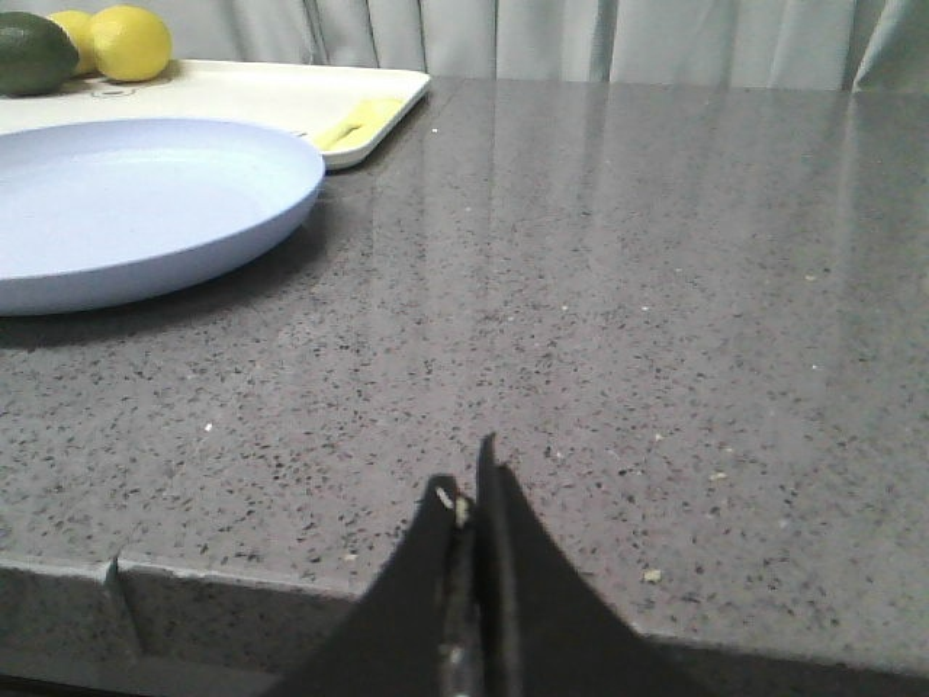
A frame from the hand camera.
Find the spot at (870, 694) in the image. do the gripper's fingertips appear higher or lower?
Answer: Higher
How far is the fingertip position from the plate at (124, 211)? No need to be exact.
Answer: About 348 mm
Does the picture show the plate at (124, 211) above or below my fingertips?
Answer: Above
